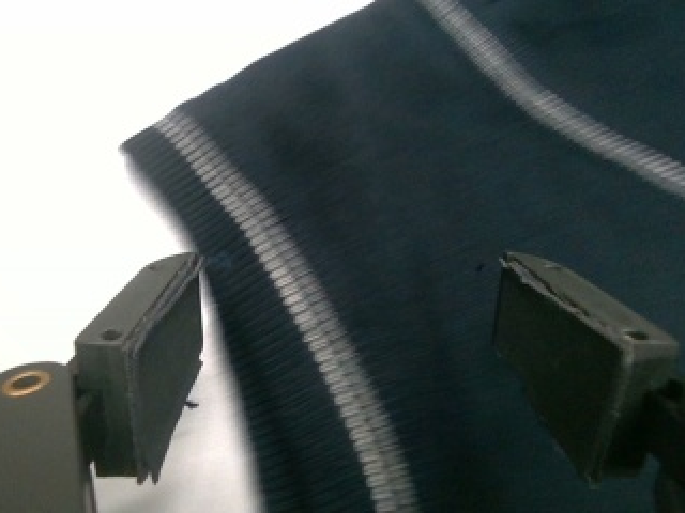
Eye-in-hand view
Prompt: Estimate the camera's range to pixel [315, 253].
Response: About 13.5 cm.

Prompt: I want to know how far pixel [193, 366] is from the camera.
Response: About 10.6 cm.

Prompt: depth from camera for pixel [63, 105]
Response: About 14.8 cm.

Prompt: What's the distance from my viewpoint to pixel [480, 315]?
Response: About 12.8 cm.

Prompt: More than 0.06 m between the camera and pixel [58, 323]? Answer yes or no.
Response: Yes.

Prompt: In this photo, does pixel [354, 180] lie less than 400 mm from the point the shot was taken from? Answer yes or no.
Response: Yes.

